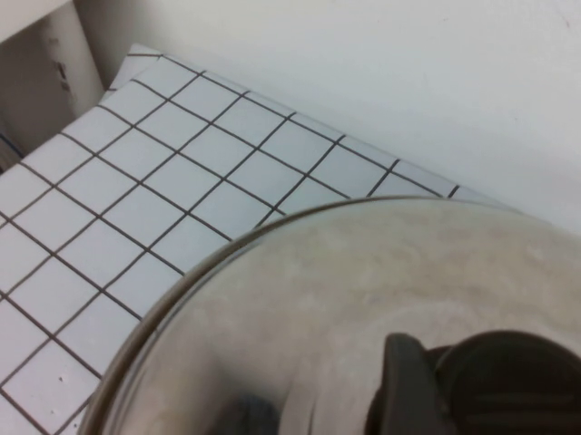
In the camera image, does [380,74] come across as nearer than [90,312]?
No

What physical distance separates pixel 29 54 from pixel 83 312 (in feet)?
1.21

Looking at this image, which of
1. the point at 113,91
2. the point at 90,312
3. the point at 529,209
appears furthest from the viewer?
the point at 113,91

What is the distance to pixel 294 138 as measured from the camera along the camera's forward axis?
0.48m

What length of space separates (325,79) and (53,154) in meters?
0.24

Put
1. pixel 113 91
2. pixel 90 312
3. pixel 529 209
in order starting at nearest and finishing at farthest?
pixel 90 312
pixel 529 209
pixel 113 91

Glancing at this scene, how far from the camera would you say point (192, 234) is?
1.346 feet

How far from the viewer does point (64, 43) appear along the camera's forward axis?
568 mm

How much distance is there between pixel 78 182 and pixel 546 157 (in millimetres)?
353

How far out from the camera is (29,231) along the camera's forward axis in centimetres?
41.1

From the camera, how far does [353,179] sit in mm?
451

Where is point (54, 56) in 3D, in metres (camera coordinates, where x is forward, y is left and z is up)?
(0.580, 0.244, 0.181)

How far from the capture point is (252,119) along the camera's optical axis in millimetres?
498

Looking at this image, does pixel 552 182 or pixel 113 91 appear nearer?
pixel 552 182

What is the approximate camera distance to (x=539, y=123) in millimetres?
378

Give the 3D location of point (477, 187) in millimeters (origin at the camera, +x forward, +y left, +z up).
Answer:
(441, -151, 34)

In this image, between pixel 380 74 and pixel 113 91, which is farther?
pixel 113 91

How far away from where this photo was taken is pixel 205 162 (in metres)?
0.46

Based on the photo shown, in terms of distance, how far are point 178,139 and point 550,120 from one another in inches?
11.50

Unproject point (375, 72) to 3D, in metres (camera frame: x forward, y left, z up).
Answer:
(0.437, -0.068, 0.125)

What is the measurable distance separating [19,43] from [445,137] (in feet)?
1.50

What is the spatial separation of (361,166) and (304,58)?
10.6cm

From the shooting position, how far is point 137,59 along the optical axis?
55.5 centimetres
